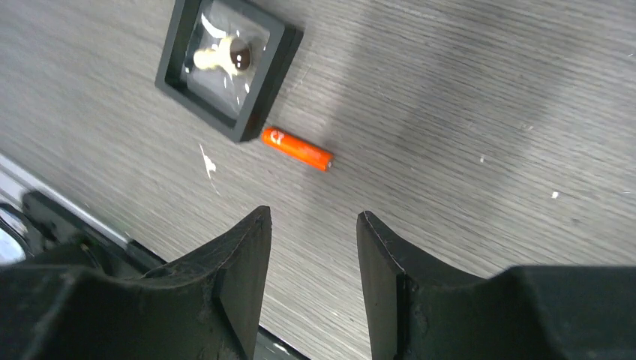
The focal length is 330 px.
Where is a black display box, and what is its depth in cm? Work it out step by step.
Position in the image: (188, 80)
Opposite edges: (166, 38), (279, 88)
Size in pixels = sqrt((279 - 166)^2 + (88 - 38)^2) = 124 px
Actual size: about 7.2 cm
Distance = focal length * actual size / size in pixels = 330 * 7.2 / 124 = 19.2 cm
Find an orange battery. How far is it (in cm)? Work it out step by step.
Position in the image: (298, 149)
Opposite edges: (263, 132), (332, 164)
Size in pixels = sqrt((332 - 263)^2 + (164 - 132)^2) = 76 px
Actual size: about 4.4 cm
Distance = focal length * actual size / size in pixels = 330 * 4.4 / 76 = 19.1 cm
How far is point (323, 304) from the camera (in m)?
0.212
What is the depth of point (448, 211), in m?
0.166
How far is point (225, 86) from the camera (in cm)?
18.8
